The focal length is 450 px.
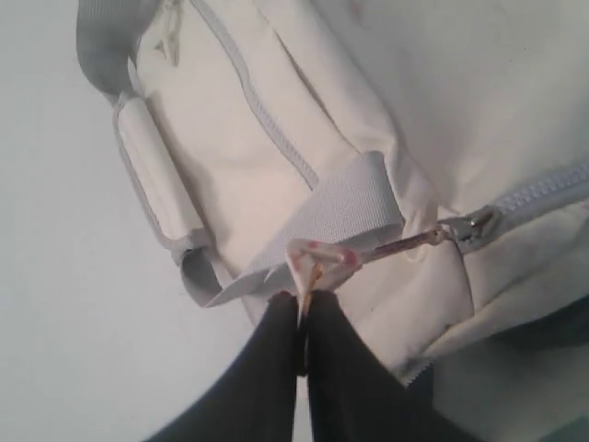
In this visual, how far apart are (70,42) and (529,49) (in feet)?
1.147

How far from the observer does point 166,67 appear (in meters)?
0.319

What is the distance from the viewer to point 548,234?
0.199 meters

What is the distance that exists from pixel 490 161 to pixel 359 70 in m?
0.089

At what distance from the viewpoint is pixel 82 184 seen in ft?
1.159

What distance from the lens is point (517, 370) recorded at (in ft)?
0.864

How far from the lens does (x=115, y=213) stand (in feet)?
1.125

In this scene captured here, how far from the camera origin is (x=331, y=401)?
7.3 cm

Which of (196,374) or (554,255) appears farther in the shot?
(196,374)

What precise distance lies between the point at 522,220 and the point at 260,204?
0.471ft

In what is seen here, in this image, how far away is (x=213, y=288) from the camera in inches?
11.86

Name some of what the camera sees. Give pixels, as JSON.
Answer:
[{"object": "metal zipper slider", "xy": [471, 226]}]

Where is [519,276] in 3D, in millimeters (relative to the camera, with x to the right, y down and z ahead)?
(100, 34, 202)

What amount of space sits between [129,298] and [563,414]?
282 millimetres

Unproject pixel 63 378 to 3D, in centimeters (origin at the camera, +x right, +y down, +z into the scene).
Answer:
(-16.3, 12.6, 32.5)

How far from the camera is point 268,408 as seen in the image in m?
0.068

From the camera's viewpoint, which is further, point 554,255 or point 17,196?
point 17,196
